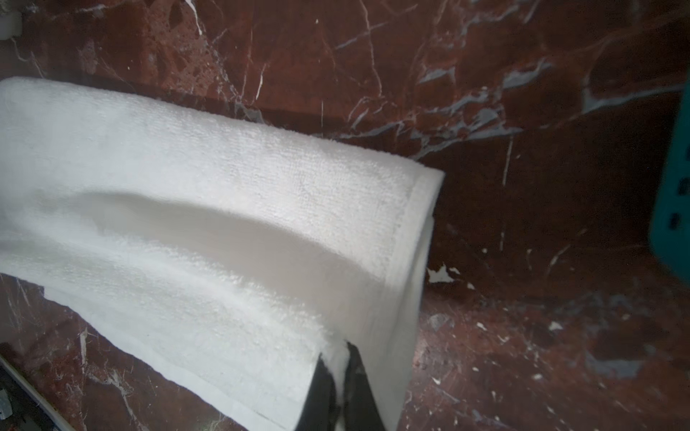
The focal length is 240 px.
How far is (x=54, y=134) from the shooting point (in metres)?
0.202

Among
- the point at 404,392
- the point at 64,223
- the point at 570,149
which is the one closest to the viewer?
the point at 570,149

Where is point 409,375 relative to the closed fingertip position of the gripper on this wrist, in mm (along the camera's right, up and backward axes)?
(38, -25, -29)

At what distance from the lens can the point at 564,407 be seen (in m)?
0.112

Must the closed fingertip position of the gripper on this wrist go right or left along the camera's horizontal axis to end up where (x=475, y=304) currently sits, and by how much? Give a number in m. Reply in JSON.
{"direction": "right", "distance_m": 0.070}

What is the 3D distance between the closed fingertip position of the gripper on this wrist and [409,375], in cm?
5.4

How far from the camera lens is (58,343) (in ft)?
0.923

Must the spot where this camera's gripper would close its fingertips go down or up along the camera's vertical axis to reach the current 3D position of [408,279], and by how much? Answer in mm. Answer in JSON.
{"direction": "up", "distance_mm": 23}

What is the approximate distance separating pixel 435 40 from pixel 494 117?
0.045 m

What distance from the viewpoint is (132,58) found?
19.1 centimetres

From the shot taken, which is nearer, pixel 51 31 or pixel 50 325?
pixel 51 31

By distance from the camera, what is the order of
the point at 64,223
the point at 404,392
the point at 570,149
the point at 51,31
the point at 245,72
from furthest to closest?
the point at 51,31, the point at 64,223, the point at 245,72, the point at 404,392, the point at 570,149

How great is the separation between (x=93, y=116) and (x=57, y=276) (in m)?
0.125

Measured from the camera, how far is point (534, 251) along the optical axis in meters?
0.110

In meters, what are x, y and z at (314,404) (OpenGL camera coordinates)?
(-0.006, -0.047, -0.065)

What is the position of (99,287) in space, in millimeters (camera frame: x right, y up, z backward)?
(-179, -50, -183)

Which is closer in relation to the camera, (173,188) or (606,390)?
(606,390)

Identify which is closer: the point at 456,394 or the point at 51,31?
the point at 456,394

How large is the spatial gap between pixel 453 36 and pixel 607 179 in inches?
3.43

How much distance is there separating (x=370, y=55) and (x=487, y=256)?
0.369ft

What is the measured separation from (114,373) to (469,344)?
1.073 feet

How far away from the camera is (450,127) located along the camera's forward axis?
11.8 centimetres

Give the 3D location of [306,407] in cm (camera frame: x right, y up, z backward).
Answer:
(-0.8, -4.7, -6.4)

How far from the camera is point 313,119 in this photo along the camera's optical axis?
142mm

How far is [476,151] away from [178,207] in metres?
0.175

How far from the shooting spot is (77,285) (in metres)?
0.197

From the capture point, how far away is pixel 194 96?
172mm
